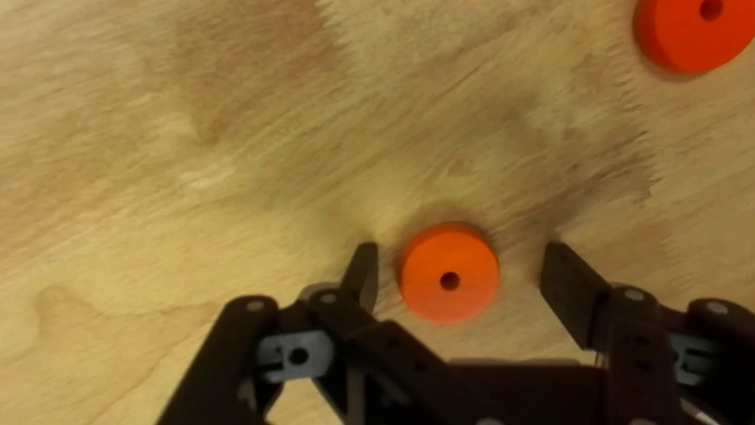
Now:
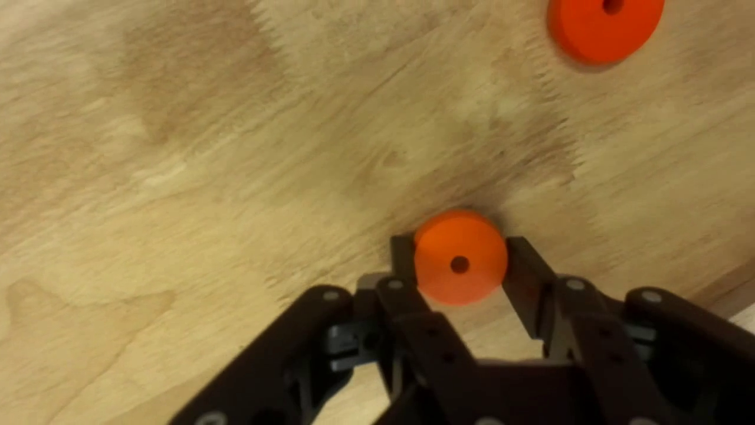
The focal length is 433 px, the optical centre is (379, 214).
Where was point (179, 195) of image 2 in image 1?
[226, 200]
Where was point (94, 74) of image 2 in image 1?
[142, 67]
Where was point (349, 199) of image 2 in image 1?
[408, 210]
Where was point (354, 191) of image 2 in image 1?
[414, 202]
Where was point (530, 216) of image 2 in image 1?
[599, 234]
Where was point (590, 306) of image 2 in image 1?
on the gripper
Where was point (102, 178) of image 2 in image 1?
[145, 180]
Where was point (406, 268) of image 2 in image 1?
on the gripper
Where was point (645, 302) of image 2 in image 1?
on the gripper
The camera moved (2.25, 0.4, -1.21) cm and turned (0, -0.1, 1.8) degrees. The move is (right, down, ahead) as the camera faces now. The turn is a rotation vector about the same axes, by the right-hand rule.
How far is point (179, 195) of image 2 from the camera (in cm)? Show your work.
Same point in image 1: (226, 200)
Lens distortion: small
Without the rotation = (226, 200) rotated by (0, 0.1, -1.8) degrees = (226, 205)
Shift in x = 226 − 179 = 47 px
Pixels from centre = 226 − 379 = -153 px
Depth = (focal length × move right − pixels from centre × move ahead) ÷ shift = (433 × 2.25 − (-153) × (-1.21)) ÷ 47 = (974.25 − 185.13) ÷ 47 = 789.12 ÷ 47 = 16.8 cm
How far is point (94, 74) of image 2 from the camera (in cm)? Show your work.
Same point in image 1: (142, 67)
Lens distortion: small
Without the rotation = (142, 67) rotated by (0, 0.1, -1.8) degrees = (138, 75)
Shift in x = 138 − 94 = 44 px
Pixels from centre = 138 − 379 = -241 px
Depth = (focal length × move right − pixels from centre × move ahead) ÷ shift = (433 × 2.25 − (-241) × (-1.21)) ÷ 44 = (974.25 − 291.61) ÷ 44 = 682.64 ÷ 44 = 15.5 cm
